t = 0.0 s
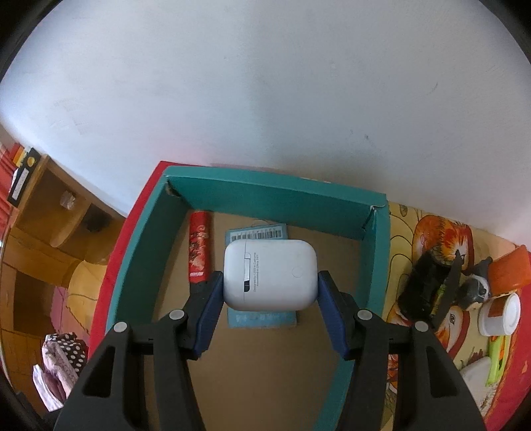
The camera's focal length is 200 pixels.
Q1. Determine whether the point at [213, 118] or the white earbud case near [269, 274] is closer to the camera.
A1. The white earbud case near [269, 274]

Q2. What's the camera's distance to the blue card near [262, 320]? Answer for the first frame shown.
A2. 14.0 cm

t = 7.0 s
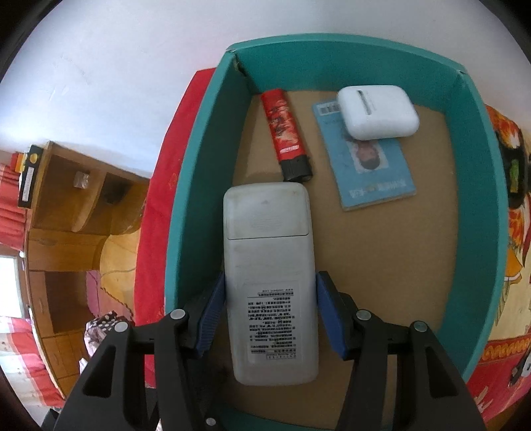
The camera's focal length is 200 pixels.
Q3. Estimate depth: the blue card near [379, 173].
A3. 11.8 cm

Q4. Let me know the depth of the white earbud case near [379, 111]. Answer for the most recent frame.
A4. 10.1 cm

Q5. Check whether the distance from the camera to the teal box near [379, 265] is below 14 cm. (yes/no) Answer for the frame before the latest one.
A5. Yes

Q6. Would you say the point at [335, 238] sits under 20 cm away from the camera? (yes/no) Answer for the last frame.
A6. Yes

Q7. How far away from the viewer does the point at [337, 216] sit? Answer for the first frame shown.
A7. 14.6 cm

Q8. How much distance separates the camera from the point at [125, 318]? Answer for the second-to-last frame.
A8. 12.8 cm

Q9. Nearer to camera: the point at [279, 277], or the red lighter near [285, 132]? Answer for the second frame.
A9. The point at [279, 277]

